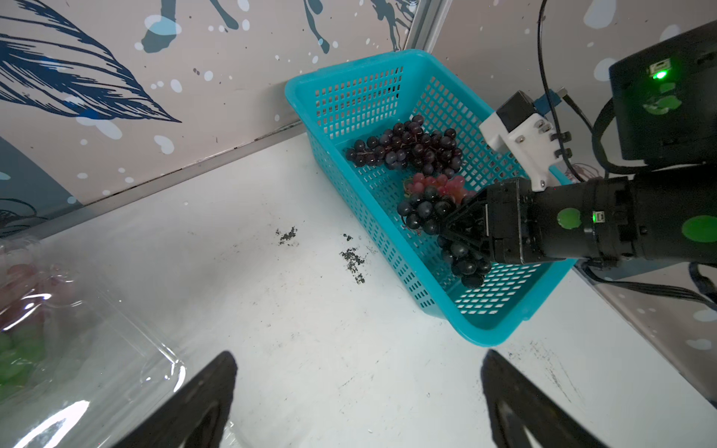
The distance from the camera to the turquoise basket at pixel (349,100) is 0.38 meters.
The tool-frame vertical offset from the gripper line to the turquoise basket at pixel (349,100) comes out to 0.07 meters up.
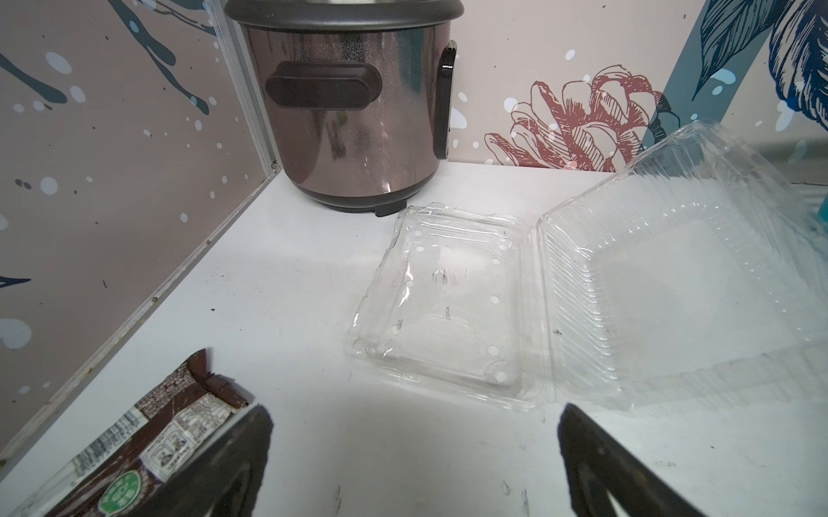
The distance from the camera to the lid at pixel (384,18) is 0.20 meters.
The tool-frame vertical offset from the gripper line to the lid at pixel (384,18) comes out to 0.13 meters up.
